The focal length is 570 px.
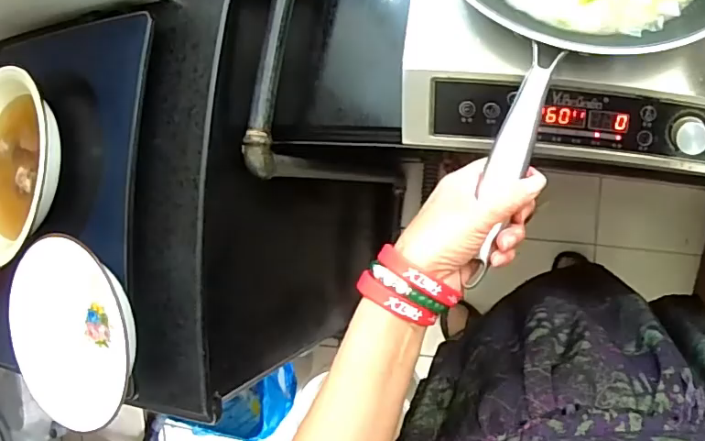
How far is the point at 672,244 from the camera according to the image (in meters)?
1.17

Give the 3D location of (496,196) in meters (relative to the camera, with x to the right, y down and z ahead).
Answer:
(0.102, -0.018, 0.393)

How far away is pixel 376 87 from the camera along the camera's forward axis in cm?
69.6

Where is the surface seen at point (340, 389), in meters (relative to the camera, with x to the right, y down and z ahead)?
(-0.011, 0.110, 0.366)

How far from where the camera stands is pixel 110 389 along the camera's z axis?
21.18 inches

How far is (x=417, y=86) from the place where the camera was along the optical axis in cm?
54.9

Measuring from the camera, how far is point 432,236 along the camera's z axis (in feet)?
1.21

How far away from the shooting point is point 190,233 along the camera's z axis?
23.02 inches

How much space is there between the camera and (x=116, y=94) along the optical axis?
1.898ft

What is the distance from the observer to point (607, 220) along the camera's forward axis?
4.002ft

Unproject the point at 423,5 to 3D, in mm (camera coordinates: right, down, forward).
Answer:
(60, -217, 541)

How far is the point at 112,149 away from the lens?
57.8 centimetres
